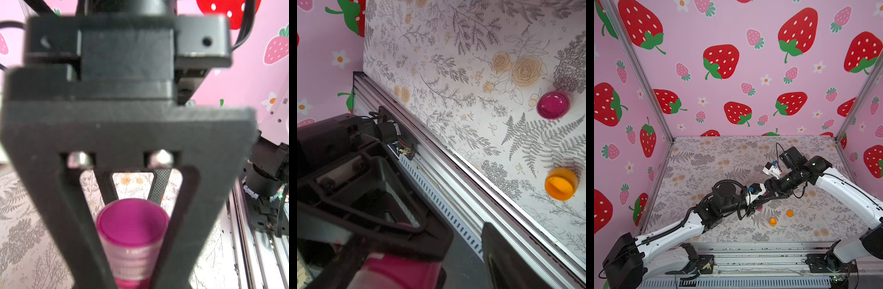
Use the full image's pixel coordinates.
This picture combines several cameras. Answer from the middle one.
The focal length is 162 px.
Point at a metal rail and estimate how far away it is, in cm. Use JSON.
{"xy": [460, 175], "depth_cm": 37.3}
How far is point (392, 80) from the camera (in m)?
0.476
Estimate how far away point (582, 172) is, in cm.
21.5
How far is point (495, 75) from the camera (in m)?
0.267
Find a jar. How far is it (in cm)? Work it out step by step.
Location: (405, 271)
Opposite edges: (359, 270), (440, 270)
Size in pixels = 440 - 359 = 81 px
True size ≈ 3.7 cm
Distance = focal length × true size / size in pixels = 162 × 3.7 / 81 = 7.4 cm
